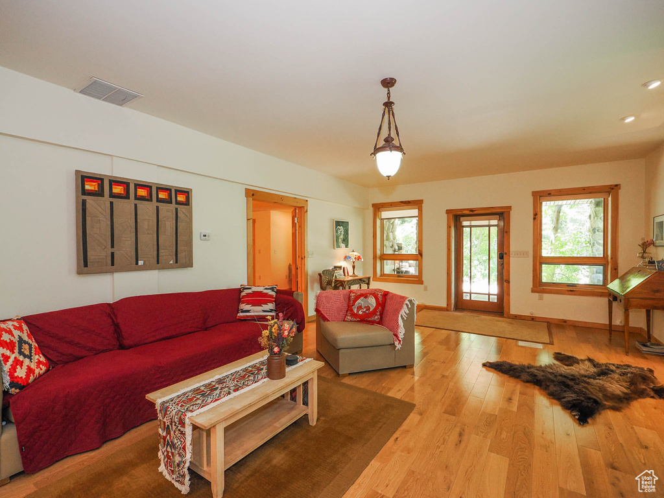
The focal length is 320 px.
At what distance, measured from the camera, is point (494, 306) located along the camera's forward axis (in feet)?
20.7

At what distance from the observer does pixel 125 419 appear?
7.66ft

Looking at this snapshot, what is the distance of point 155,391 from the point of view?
2.00 metres

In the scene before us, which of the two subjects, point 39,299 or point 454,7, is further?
point 39,299

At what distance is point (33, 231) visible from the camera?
8.66 ft

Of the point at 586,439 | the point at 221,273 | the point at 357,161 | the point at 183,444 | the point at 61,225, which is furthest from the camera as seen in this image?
the point at 357,161

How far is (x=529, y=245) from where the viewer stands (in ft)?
18.9

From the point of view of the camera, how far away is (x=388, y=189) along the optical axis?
23.6ft

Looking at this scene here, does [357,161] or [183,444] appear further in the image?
[357,161]

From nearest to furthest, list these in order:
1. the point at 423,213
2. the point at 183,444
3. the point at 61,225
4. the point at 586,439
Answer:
the point at 183,444
the point at 586,439
the point at 61,225
the point at 423,213

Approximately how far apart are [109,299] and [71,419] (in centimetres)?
130

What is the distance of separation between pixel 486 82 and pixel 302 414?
3004 mm

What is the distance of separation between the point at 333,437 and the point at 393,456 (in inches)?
17.5

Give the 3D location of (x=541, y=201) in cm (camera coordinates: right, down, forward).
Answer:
(371, -83, 568)

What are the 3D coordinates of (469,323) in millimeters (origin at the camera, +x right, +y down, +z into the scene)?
(2356, 1280, 5496)

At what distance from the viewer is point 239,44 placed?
2.13 meters

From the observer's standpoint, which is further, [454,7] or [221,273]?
[221,273]

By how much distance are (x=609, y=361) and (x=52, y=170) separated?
601cm

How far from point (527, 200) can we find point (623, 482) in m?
4.81

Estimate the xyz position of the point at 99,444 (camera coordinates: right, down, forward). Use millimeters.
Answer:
(-1578, 1327, 2182)

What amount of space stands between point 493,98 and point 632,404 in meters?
2.94

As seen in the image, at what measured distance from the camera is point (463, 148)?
14.4 feet

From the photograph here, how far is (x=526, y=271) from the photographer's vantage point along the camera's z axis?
19.0 feet
